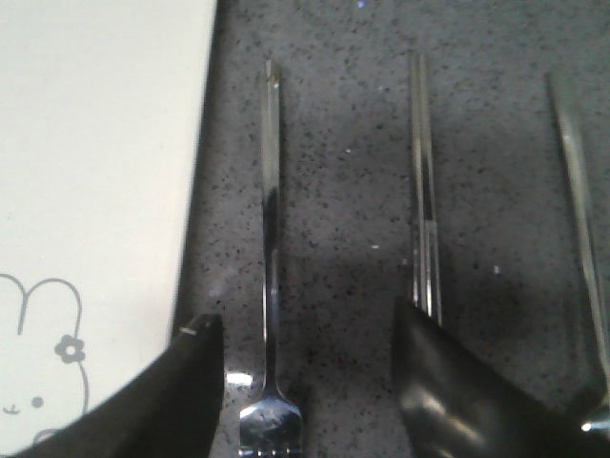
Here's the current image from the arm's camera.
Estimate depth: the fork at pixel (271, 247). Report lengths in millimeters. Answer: The fork at pixel (271, 247) sits about 200 mm away.
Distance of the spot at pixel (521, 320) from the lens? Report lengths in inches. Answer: I'd say 7.9 in.
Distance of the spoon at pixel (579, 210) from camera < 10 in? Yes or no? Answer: yes
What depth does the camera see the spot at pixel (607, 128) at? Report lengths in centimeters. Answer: Around 21.2 cm.
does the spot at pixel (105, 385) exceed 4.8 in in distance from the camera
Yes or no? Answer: yes
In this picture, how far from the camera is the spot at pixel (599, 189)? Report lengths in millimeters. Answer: It's about 209 mm away.
